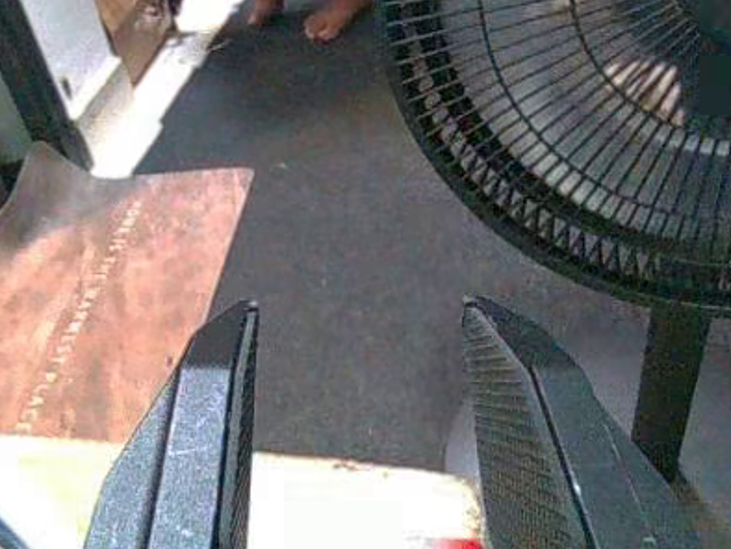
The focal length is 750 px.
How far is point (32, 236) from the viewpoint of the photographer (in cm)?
104.4

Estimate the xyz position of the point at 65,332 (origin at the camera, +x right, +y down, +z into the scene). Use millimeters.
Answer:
(-372, 73, 911)

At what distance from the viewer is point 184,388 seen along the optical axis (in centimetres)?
8.1

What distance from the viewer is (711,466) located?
0.686 metres

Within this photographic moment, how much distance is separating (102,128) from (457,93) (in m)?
0.968

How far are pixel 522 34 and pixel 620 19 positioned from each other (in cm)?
4.4

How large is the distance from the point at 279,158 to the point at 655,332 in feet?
2.239

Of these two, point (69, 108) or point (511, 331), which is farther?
point (69, 108)

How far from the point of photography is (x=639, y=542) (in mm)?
71

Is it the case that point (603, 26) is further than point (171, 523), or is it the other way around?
point (603, 26)

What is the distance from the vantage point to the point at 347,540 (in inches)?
16.29

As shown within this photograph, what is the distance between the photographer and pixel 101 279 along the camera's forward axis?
38.31 inches

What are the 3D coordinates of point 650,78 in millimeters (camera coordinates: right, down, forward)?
(134, -93, 367)

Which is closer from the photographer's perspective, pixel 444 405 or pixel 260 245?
pixel 444 405

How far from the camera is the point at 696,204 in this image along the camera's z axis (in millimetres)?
392

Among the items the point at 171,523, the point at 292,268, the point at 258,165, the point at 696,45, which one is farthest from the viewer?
the point at 258,165

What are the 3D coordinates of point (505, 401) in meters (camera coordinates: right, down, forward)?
(0.017, 0.015, 0.095)

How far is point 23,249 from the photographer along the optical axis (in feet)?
3.379

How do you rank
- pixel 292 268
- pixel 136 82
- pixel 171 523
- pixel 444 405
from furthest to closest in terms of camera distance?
pixel 136 82, pixel 292 268, pixel 444 405, pixel 171 523

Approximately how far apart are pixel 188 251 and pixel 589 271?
26.76 inches

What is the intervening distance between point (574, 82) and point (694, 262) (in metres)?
0.114

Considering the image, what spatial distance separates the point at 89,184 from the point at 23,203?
0.114 meters

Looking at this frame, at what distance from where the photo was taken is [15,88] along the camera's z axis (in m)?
1.056
